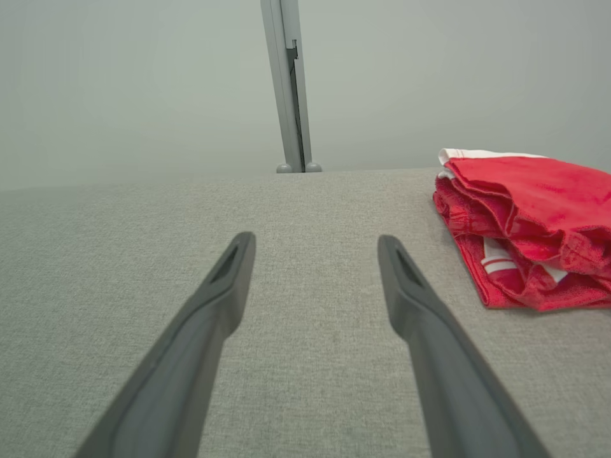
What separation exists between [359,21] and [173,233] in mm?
499

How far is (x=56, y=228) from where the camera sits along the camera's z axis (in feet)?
1.24

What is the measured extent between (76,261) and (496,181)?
402 millimetres

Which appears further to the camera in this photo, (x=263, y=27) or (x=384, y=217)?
(x=263, y=27)

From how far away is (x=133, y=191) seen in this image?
452 mm

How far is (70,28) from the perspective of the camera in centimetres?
62.0

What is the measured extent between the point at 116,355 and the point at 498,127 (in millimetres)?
738

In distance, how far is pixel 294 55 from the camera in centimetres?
60.6

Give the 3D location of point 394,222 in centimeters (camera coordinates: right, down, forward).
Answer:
(9.1, -0.7, 31.7)

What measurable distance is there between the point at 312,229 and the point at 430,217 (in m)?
0.12

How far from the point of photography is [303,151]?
73.8 centimetres

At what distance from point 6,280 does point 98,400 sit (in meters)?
0.20

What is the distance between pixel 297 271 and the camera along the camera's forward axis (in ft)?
0.90

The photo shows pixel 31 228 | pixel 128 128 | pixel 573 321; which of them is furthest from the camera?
pixel 128 128

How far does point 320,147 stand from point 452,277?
20.55 inches

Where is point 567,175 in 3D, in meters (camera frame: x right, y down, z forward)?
(0.236, -0.048, 0.265)

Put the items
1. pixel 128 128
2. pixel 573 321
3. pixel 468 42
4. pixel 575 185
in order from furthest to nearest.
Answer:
1. pixel 128 128
2. pixel 468 42
3. pixel 575 185
4. pixel 573 321

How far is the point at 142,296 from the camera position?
0.27 meters

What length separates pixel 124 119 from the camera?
2.380 feet

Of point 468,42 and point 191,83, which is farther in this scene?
point 191,83

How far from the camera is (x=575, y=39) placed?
0.51m

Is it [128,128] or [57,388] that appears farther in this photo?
[128,128]

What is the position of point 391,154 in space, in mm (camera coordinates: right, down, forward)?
(195, -171, 698)
